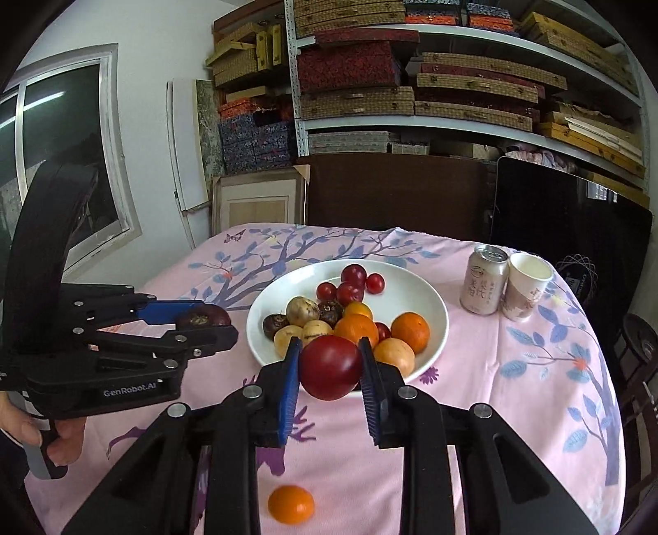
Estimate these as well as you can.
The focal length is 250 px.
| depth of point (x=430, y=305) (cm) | 32.4 |
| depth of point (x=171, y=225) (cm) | 123.1 |
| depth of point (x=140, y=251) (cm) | 107.3 |
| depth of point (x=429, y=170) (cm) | 94.1 |
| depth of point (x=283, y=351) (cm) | 26.8 |
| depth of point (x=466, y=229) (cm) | 98.2 |
